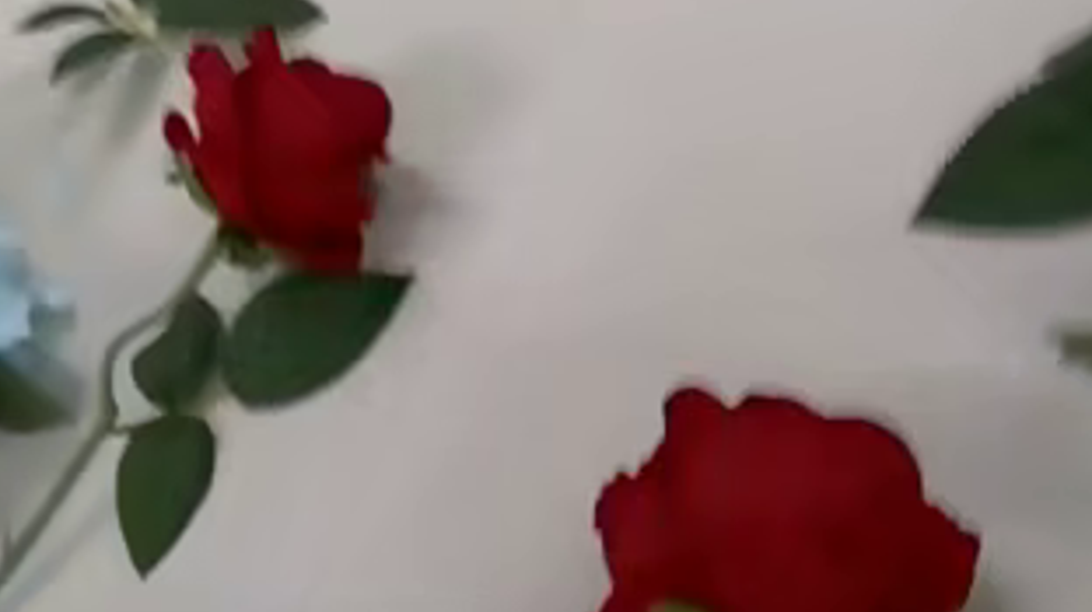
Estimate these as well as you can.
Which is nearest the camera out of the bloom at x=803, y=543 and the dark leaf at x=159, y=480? the bloom
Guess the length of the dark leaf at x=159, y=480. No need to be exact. approximately 6 cm
